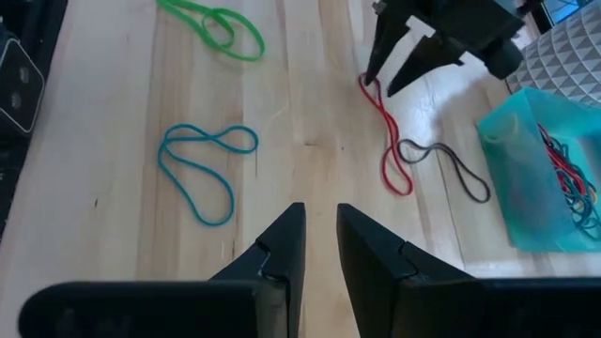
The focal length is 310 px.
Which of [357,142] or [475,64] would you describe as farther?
[475,64]

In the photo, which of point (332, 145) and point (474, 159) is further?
point (474, 159)

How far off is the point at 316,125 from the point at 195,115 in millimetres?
110

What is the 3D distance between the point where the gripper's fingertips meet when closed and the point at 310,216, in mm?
149

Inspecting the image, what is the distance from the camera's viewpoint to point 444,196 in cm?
32.7

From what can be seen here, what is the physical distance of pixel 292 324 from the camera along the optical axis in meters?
0.068

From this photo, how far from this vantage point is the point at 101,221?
19.7cm

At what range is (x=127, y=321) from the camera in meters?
0.036

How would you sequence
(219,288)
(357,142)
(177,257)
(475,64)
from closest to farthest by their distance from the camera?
1. (219,288)
2. (177,257)
3. (357,142)
4. (475,64)

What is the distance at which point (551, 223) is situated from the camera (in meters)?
0.302

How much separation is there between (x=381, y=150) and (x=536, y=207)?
0.174 metres

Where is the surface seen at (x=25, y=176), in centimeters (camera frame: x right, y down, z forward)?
(-17.0, 0.5, 18.9)

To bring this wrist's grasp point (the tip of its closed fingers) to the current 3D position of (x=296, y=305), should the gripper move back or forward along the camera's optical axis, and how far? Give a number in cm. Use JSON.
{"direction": "back", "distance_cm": 3.4}

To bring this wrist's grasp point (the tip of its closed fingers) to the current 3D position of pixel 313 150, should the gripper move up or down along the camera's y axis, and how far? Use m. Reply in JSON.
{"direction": "up", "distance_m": 0.034}

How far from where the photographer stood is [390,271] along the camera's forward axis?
6.2cm

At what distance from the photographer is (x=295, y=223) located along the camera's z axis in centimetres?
8.7

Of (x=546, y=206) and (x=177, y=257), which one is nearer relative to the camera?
(x=177, y=257)

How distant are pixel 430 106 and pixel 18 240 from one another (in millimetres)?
395

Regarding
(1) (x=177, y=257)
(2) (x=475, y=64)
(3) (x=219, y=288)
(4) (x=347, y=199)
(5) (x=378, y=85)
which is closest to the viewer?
(3) (x=219, y=288)

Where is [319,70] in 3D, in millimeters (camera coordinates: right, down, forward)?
(22, -101, 321)

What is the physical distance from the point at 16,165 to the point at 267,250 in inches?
8.14

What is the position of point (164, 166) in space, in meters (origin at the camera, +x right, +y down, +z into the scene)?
(-0.098, -0.001, 0.224)

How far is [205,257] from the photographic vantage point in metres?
0.214

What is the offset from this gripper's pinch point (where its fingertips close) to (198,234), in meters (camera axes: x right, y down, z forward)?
(-0.082, 0.029, 0.108)

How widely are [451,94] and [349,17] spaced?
165mm

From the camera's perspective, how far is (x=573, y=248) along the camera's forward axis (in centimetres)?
29.2

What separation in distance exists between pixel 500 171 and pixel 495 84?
16.8 centimetres
